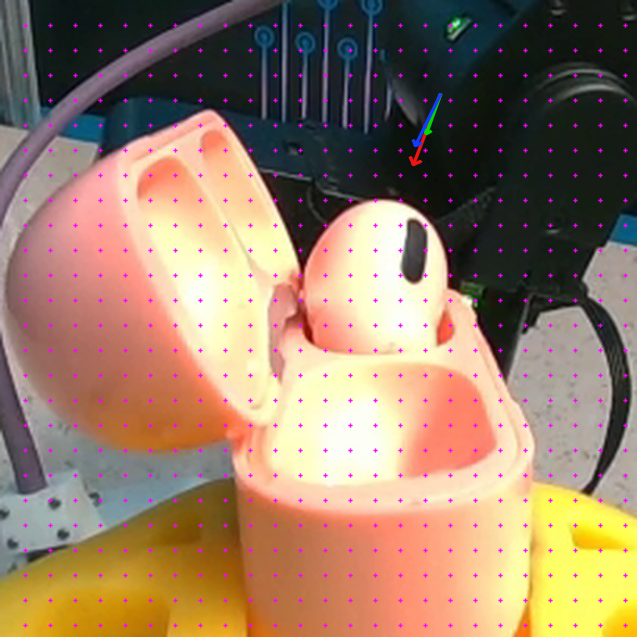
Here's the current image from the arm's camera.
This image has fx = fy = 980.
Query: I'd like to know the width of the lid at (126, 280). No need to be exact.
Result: 19 millimeters
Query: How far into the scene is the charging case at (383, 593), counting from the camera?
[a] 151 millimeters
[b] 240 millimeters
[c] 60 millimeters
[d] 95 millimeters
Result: [c] 60 millimeters
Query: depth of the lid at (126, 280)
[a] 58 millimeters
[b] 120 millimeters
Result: [a] 58 millimeters
